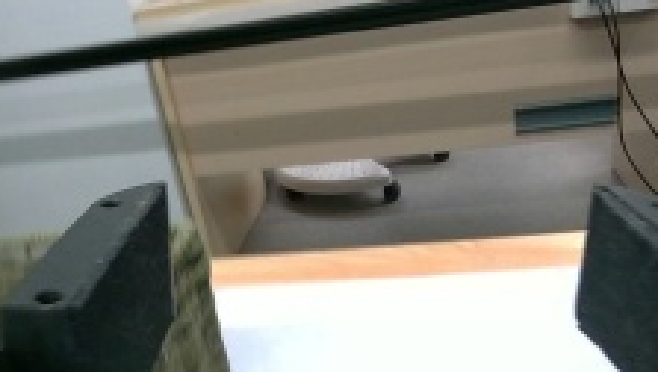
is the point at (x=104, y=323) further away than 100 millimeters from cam Nope.
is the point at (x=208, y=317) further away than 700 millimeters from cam Nope.
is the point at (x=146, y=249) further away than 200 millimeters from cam Nope.
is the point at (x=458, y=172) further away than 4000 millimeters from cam Nope.
